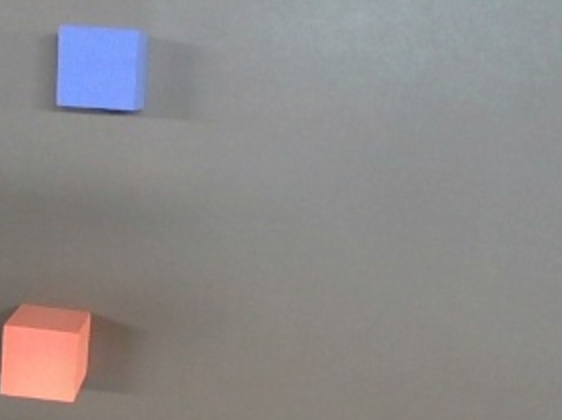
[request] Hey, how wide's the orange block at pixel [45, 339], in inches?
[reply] 2.7 in
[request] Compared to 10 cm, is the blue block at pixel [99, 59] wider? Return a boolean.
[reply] false
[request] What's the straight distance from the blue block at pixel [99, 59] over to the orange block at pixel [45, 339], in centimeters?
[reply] 22.8 cm
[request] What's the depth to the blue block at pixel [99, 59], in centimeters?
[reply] 58.2 cm
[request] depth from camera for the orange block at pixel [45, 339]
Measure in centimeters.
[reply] 62.8 cm
